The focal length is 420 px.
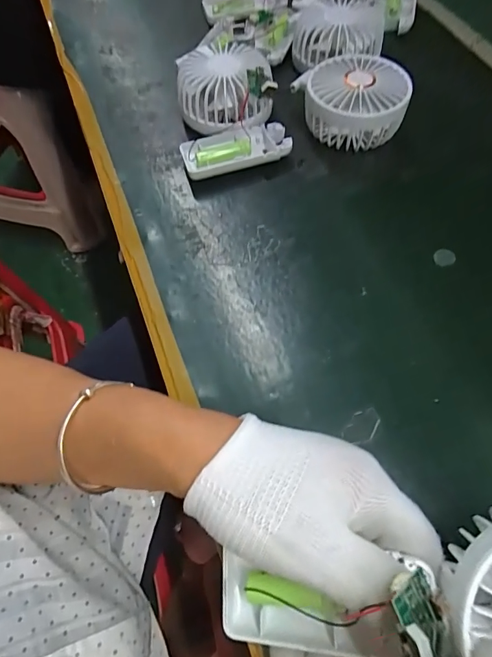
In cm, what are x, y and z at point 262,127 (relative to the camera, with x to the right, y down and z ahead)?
(1.5, -18.4, 38.1)

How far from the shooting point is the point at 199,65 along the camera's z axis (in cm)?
37.1

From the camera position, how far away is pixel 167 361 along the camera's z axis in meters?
0.284

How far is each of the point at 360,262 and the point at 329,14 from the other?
0.262m

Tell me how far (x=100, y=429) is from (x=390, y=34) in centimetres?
49.4

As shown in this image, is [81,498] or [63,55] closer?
[81,498]

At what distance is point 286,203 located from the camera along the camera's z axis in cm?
35.0

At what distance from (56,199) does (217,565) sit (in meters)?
0.939

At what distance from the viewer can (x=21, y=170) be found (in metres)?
1.322

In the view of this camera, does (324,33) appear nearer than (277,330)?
No

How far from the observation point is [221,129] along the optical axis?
0.375m

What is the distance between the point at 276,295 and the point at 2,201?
104.7 cm

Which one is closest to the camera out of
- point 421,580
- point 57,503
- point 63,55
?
point 421,580

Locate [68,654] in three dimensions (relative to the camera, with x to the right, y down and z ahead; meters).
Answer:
(-0.110, 0.202, 0.258)

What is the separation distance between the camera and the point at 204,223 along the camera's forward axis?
0.344 meters

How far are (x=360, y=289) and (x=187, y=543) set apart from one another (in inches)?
19.15

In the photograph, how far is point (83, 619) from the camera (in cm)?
27.2

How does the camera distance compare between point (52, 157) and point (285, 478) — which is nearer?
point (285, 478)

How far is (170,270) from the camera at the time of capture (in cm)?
32.4

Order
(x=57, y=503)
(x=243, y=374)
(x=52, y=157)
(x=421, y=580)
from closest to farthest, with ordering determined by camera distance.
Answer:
(x=421, y=580), (x=243, y=374), (x=57, y=503), (x=52, y=157)

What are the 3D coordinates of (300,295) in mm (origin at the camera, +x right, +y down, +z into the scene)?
(40, -25, 309)

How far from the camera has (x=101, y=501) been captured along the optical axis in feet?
1.118

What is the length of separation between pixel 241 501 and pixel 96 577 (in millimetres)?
190
